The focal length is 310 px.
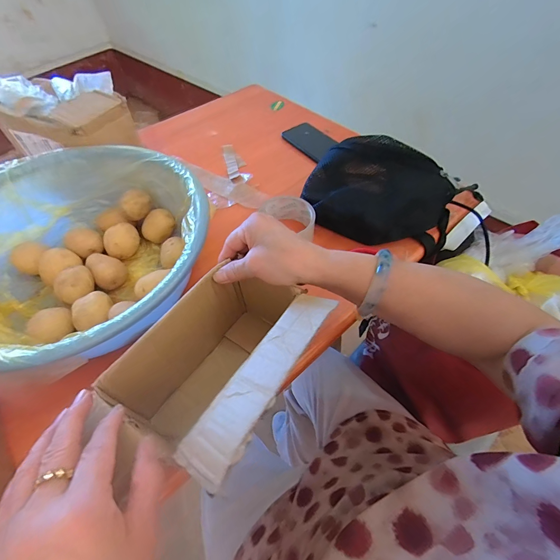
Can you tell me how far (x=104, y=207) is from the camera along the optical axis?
50.5 cm

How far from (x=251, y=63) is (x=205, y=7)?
295 millimetres

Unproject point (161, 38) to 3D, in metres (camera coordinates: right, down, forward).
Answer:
(-0.597, -1.220, 1.568)

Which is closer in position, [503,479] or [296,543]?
[503,479]

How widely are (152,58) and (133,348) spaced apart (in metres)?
1.948

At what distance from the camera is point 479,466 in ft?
0.747

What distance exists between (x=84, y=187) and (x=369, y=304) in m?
0.459

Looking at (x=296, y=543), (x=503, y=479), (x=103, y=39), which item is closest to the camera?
(x=503, y=479)

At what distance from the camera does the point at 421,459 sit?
1.338ft

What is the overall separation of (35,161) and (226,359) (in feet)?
1.291

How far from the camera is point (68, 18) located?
1.601m

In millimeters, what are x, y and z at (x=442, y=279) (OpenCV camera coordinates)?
(154, 0, 294)

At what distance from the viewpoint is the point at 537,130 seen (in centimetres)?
50.1

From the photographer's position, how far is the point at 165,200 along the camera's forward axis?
0.480 meters

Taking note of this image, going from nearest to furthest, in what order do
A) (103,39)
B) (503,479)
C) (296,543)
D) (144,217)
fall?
1. (503,479)
2. (296,543)
3. (144,217)
4. (103,39)

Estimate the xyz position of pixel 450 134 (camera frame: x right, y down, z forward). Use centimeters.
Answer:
(43.7, -37.2, 79.3)

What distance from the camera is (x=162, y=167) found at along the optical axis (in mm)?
447

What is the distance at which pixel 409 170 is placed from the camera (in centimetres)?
45.6

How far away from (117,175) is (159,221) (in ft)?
0.347

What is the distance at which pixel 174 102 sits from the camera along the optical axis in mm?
1788

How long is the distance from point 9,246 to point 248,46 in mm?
1364

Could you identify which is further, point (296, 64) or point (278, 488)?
point (296, 64)
